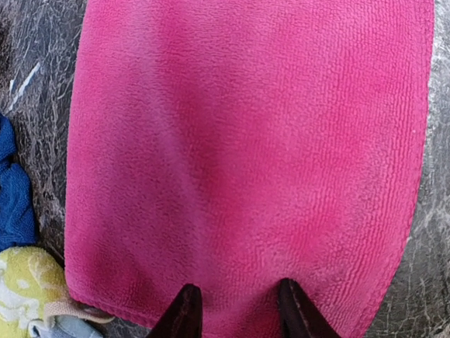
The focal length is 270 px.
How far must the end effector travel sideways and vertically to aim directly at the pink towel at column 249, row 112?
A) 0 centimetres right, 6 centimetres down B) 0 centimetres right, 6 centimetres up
B
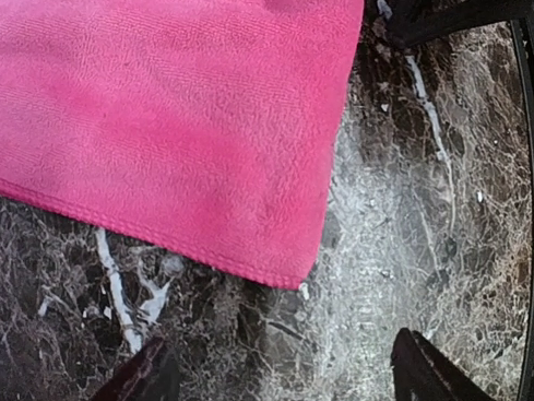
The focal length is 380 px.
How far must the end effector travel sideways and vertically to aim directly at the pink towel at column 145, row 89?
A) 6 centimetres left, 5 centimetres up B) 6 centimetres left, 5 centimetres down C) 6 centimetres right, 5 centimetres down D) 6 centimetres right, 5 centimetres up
A
